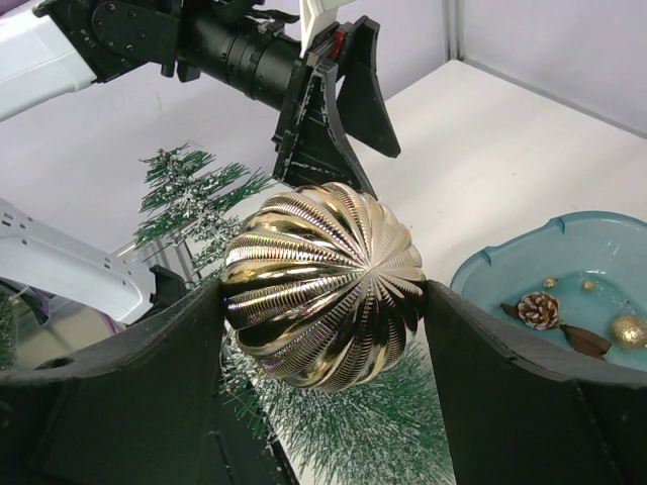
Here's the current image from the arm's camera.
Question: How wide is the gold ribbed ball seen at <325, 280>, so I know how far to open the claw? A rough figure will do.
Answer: 71 mm

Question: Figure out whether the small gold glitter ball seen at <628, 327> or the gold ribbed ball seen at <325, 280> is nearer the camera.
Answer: the gold ribbed ball

